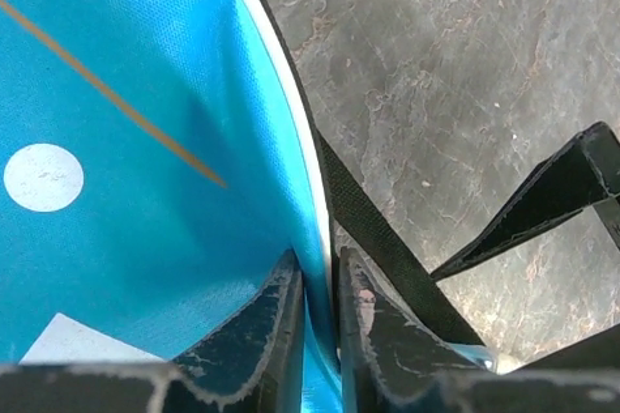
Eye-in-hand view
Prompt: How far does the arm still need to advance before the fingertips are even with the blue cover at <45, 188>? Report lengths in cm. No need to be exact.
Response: 2 cm

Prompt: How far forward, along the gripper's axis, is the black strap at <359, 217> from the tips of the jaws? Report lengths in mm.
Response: 76 mm

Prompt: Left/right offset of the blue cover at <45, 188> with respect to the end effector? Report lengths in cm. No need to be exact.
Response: 8 cm left

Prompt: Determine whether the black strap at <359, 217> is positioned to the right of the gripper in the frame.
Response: yep

